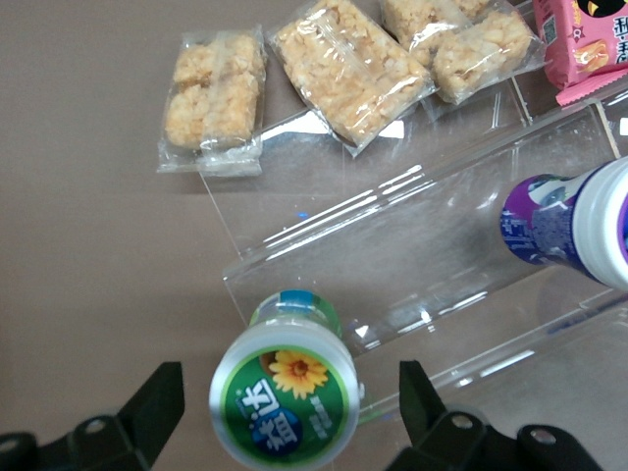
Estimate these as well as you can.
Question: If I tell a helper to swap the green gum at column 285, row 395 with the purple gum at column 575, row 223, in which direction would they carry the purple gum at column 575, row 223 across the image, left or right?
Answer: Left.

Question: Seen from the wrist camera, should the robot steer its gripper right or left to retreat from the purple gum at column 575, row 223?
Answer: Left.

Question: After a vertical flip of this frame, where would the rack at column 412, row 255 appear: right or left?
Answer: Right.

